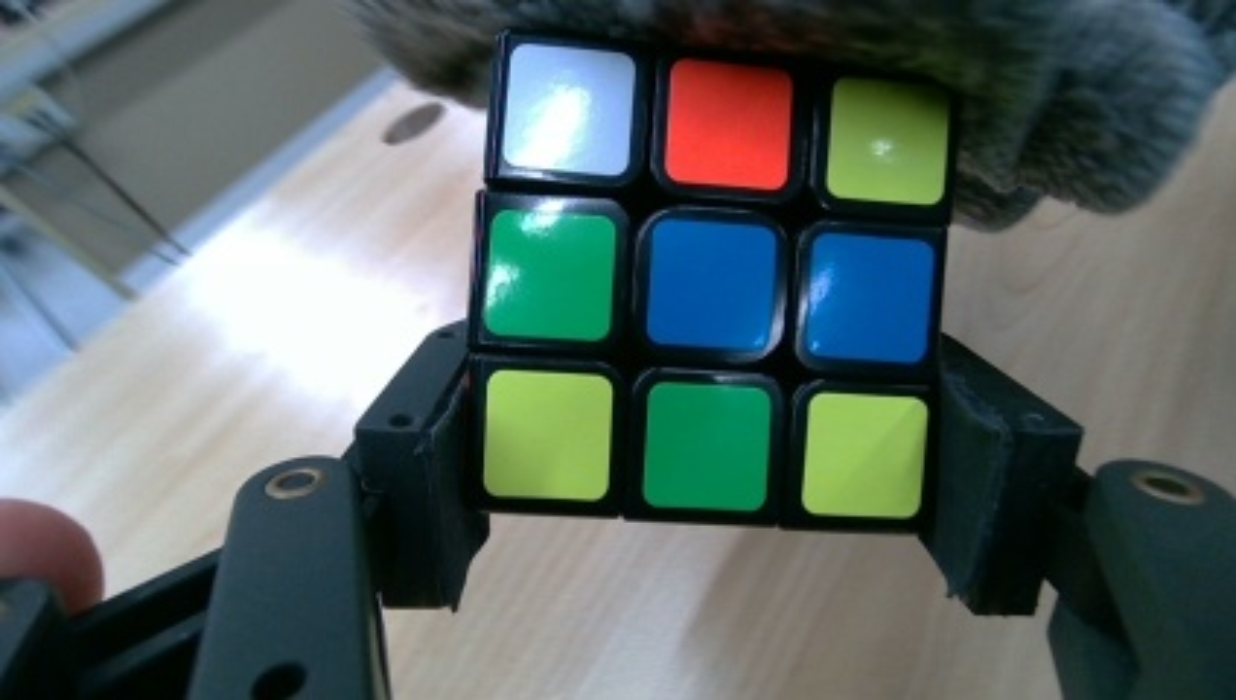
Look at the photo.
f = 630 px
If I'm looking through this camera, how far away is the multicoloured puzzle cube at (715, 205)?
Roughly 8.3 centimetres from the viewpoint.
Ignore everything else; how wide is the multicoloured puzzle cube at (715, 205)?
It's about 6.1 centimetres across.
